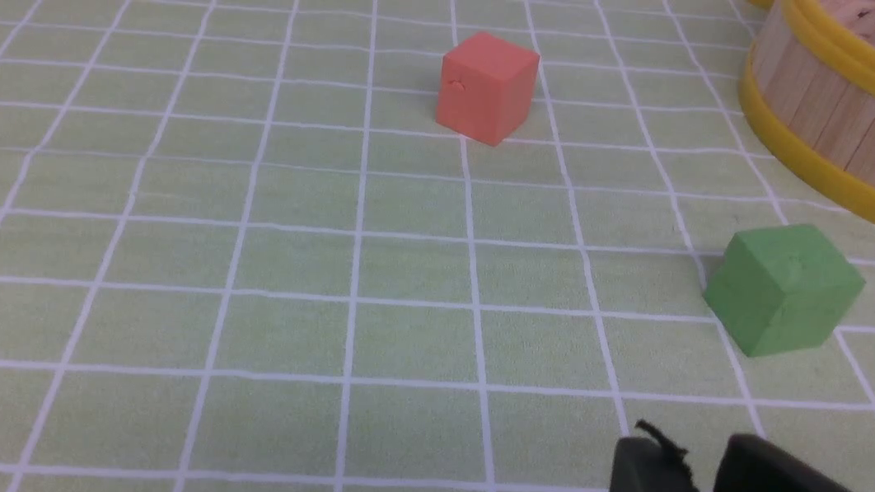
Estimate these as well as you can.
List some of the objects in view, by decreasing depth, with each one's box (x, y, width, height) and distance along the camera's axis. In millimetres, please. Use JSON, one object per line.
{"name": "red cube", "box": [436, 32, 104, 114], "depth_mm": 346}
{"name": "green cube", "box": [704, 224, 162, 133], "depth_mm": 265}

